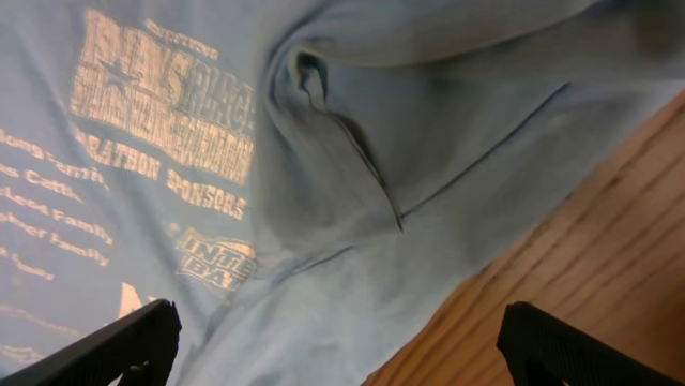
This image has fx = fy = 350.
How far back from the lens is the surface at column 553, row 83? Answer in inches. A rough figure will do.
5 in.
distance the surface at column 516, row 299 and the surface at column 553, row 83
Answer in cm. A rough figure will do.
10 cm.
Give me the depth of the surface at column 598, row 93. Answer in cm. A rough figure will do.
12 cm.
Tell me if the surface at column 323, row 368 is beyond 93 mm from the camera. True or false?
True.
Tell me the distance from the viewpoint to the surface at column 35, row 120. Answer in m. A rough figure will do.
0.18 m.
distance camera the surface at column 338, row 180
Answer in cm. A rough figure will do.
16 cm.
